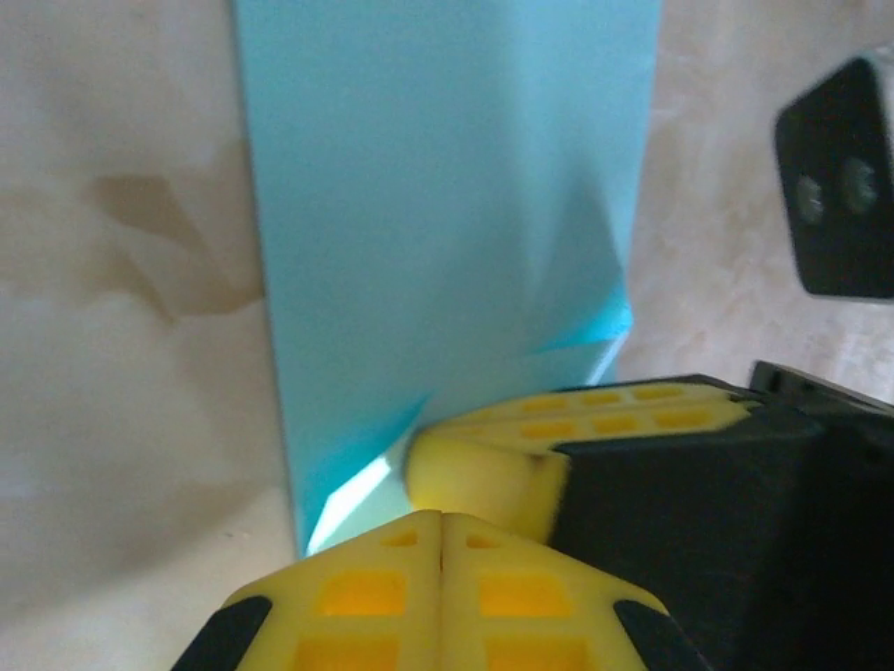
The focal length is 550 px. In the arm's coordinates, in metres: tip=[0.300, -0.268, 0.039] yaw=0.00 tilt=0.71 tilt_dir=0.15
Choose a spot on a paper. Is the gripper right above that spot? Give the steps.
Paper: at (447, 208)
Spot straight below the gripper: (365, 477)
Gap right in the picture ≈ 0.020 m
Gap up in the picture ≈ 0.051 m
Picture right, in the arm's axes = (cos(yaw), sin(yaw)) = (cos(0.00), sin(0.00)) = (1.000, 0.000)
Picture up, in the arm's axes = (-sin(yaw), cos(yaw)) = (0.000, 1.000)
Move = gap right · picture right + gap up · picture up = 0.020 · (1.000, 0.000) + 0.051 · (0.000, 1.000) = (0.020, 0.051) m
Goal = tip + move = (0.300, -0.268) + (0.020, 0.051) = (0.320, -0.217) m
Length of the move = √(0.020² + 0.051²) = 0.055 m
Lined up (within 0.02 m)? 0.055 ≥ 0.02, so no
